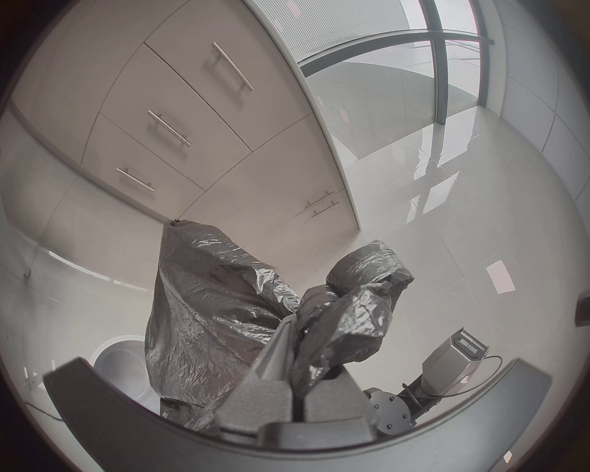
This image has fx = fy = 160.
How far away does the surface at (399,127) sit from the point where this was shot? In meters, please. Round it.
approx. 1.00 m
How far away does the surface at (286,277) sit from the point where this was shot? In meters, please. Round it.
approx. 1.13 m
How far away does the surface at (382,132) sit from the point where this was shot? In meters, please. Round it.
approx. 1.03 m
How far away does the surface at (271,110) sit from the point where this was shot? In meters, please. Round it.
approx. 0.36 m
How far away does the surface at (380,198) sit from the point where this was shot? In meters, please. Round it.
approx. 1.00 m
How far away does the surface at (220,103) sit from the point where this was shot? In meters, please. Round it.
approx. 0.31 m
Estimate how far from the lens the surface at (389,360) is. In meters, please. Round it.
approx. 0.62 m
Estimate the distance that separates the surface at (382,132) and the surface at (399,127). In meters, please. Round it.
approx. 0.17 m
